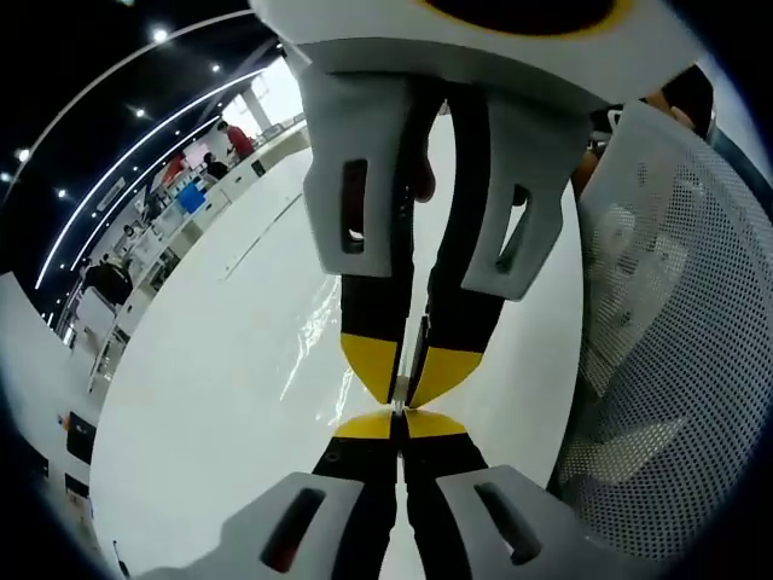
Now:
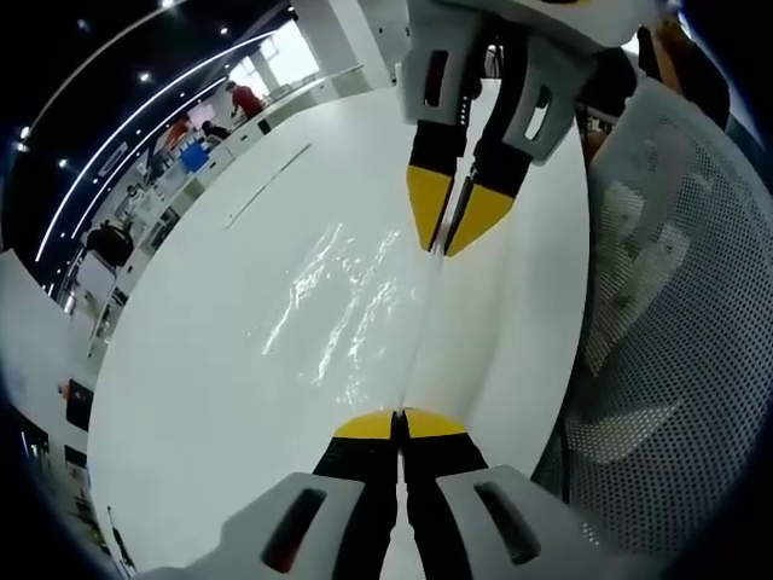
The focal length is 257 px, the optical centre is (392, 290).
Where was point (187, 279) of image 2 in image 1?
[189, 328]
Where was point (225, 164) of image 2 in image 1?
[221, 207]
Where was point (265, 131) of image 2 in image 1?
[259, 173]
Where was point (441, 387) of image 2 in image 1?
hidden
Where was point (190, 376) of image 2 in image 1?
[197, 426]
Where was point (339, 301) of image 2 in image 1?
hidden
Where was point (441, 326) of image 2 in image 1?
hidden
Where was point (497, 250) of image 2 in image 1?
hidden
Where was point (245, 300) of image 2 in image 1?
[247, 355]
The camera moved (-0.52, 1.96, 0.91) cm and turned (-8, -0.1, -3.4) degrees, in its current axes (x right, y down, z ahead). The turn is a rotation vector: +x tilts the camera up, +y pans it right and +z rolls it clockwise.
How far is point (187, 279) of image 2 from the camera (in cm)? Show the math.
In image 1: (189, 328)
Lens distortion: too large to triangulate
Estimated depth ~ 39.6 cm
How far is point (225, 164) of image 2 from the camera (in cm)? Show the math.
In image 1: (221, 207)
Lens distortion: too large to triangulate
Estimated depth ~ 174.7 cm
